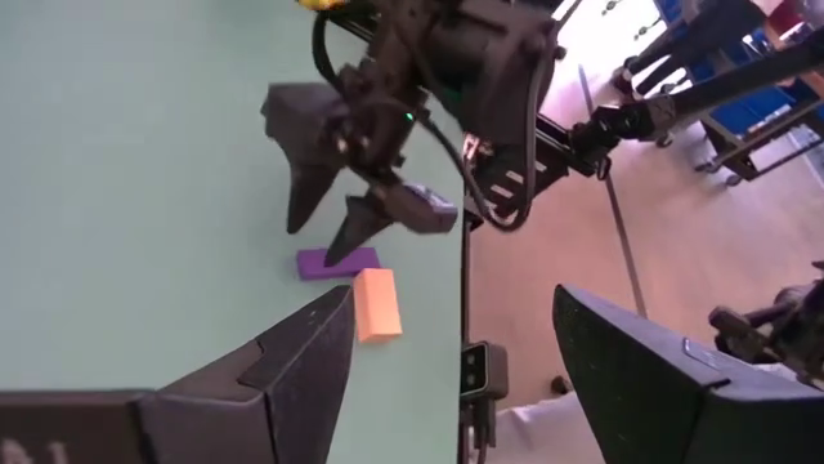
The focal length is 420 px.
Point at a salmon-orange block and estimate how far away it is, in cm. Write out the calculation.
Location: (376, 297)
Edges: (372, 268), (380, 342)
Apparent span = √((380 − 372)² + (342 − 268)²) = 74 px
True span ≈ 6.5 cm
Depth = focal length × true span ÷ apparent span = 420 × 6.5 ÷ 74 = 36.9 cm
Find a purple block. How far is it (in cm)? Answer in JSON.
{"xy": [367, 262], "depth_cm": 39.8}
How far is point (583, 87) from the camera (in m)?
3.268
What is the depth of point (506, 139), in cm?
24.4
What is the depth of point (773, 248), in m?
3.541
